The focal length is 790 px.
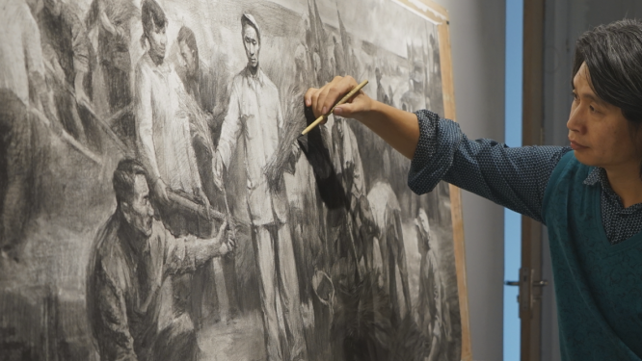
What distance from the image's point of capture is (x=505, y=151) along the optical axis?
160 cm

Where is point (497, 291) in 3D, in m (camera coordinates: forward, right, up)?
(2.86, 0.65, -0.41)

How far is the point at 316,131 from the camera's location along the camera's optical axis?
138 centimetres

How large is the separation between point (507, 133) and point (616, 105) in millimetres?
2091

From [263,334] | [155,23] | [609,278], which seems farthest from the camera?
[609,278]

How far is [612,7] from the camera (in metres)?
3.54

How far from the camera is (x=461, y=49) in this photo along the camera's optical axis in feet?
7.75

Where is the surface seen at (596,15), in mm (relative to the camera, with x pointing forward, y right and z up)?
(3581, 1272, 764)

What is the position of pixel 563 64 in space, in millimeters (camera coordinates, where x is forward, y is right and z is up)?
(3528, 1102, 528)

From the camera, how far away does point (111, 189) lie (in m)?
0.91

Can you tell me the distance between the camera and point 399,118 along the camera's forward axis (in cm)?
152

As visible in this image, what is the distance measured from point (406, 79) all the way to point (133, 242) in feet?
3.28

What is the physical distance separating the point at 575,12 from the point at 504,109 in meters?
0.95

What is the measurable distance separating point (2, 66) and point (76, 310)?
0.84 ft

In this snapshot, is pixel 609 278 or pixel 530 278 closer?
pixel 609 278

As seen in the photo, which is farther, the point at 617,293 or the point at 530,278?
the point at 530,278

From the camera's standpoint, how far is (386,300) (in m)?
1.62

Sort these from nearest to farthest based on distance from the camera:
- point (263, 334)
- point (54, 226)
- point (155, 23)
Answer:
point (54, 226) → point (155, 23) → point (263, 334)

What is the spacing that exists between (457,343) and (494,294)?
82 cm

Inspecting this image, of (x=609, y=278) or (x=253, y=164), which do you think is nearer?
(x=253, y=164)

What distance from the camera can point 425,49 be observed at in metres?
1.93

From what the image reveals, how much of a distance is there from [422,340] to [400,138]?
526 millimetres

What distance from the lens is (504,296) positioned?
323 centimetres
